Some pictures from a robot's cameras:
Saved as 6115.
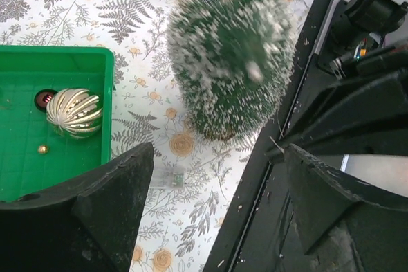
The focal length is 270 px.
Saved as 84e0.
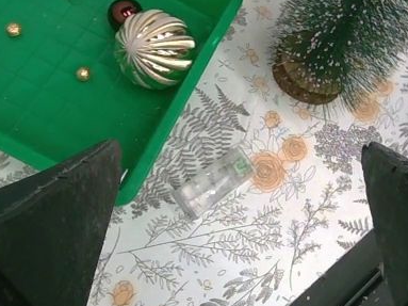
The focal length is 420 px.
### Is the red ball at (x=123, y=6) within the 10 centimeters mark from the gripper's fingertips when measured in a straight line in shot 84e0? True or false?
False.

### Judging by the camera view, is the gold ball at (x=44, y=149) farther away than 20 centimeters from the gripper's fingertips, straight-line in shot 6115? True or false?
True.

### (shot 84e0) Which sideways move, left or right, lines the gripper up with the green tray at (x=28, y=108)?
Left.

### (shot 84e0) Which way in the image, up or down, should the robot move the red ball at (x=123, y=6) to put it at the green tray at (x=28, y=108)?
Down.

